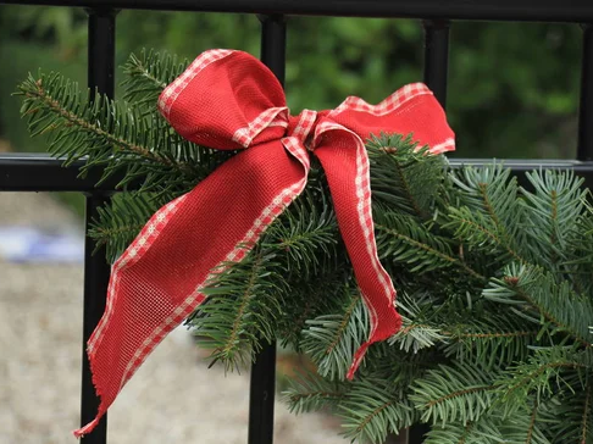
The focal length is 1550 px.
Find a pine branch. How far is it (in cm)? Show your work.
Location: (114, 137)
Endpoints: (18, 93), (204, 176)
Apparent size = sqrt((204 - 18)^2 + (176 - 93)^2) = 204 px
Real size: about 13.5 cm
Distance from the camera = focal length * real size / apparent size = 1550 * 13.5 / 204 = 102.6 cm
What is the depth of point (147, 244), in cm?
100.9
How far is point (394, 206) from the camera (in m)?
1.068
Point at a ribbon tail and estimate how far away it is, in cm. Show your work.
Location: (184, 260)
Endpoints: (75, 433), (280, 143)
Apparent size = sqrt((280 - 75)^2 + (433 - 143)^2) = 355 px
Real size: about 23.4 cm
Distance from the camera = focal length * real size / apparent size = 1550 * 23.4 / 355 = 102.2 cm
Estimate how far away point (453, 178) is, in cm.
107.7
